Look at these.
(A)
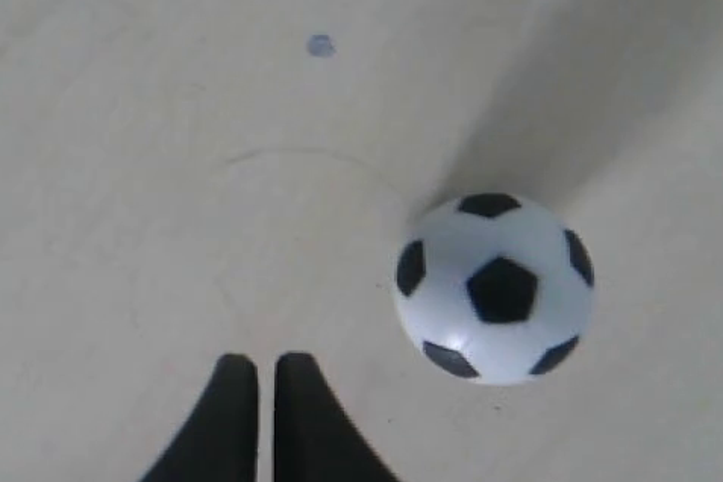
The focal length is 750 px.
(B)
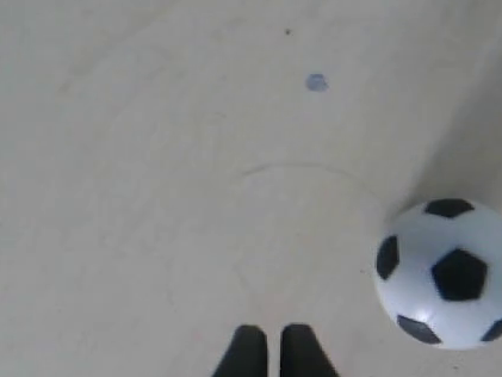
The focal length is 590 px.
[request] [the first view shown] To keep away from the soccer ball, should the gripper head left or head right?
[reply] Left.
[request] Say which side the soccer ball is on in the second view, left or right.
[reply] Right.
